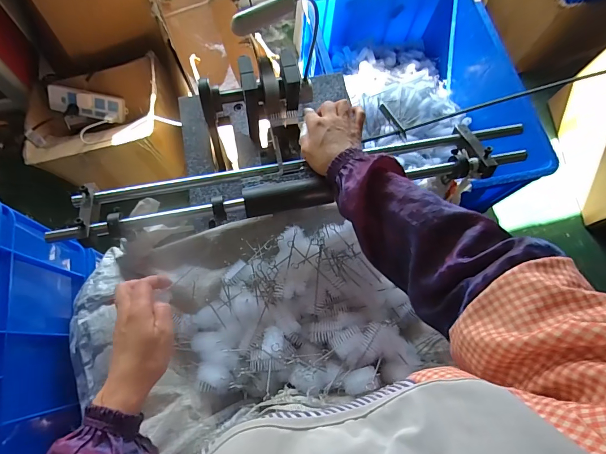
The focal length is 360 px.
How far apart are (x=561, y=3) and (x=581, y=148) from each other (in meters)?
0.453

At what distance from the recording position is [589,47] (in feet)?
3.806

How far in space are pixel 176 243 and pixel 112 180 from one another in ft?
2.366

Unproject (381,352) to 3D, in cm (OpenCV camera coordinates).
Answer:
(9.7, 15.7, 46.0)

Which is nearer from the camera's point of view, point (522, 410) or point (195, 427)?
point (522, 410)

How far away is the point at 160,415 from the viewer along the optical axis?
426 millimetres

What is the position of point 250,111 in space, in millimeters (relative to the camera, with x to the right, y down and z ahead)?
(-83, -178, 552)

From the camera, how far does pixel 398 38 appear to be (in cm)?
106.8

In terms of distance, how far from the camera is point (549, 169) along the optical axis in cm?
74.6

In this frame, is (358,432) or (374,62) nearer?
(358,432)

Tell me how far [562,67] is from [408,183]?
122.8cm

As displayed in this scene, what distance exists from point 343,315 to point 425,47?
3.054 ft

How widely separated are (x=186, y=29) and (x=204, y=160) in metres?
0.692

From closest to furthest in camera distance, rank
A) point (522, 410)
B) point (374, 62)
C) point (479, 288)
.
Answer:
point (522, 410) → point (479, 288) → point (374, 62)

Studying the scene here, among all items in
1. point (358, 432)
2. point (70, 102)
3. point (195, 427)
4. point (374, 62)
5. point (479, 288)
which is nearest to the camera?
point (358, 432)

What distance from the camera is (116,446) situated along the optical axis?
0.304 m

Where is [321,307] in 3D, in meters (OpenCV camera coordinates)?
(0.023, 0.108, 0.484)

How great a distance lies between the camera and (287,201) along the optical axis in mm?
482

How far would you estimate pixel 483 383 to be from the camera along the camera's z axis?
0.718 feet

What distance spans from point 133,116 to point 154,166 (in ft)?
0.749

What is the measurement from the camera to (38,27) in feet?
3.795

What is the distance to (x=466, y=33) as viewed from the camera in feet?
2.975

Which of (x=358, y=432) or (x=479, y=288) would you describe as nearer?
(x=358, y=432)
